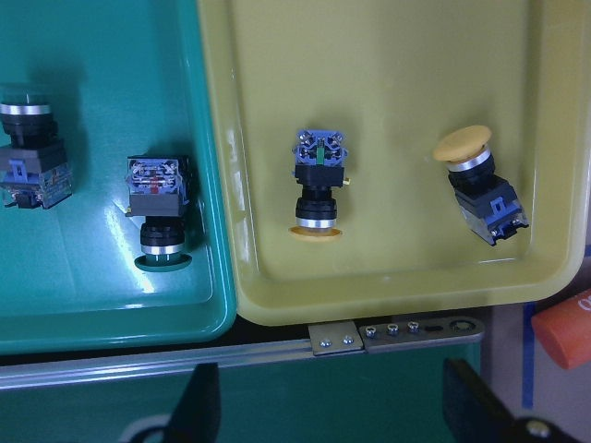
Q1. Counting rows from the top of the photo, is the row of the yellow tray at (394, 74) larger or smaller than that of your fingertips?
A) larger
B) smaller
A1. B

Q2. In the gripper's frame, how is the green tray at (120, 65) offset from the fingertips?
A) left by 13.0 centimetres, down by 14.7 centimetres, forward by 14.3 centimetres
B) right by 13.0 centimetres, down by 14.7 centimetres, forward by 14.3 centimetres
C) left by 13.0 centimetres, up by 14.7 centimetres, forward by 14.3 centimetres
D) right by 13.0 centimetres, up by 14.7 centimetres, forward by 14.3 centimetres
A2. C

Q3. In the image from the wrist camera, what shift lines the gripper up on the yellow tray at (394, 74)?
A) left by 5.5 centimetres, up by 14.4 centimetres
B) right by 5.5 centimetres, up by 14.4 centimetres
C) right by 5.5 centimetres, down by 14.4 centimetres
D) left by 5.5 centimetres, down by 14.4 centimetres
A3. B

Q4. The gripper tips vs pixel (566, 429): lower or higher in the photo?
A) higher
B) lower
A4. A

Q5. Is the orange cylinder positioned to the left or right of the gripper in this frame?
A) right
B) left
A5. A

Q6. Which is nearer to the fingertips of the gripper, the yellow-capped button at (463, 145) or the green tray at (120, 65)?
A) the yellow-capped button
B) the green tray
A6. A

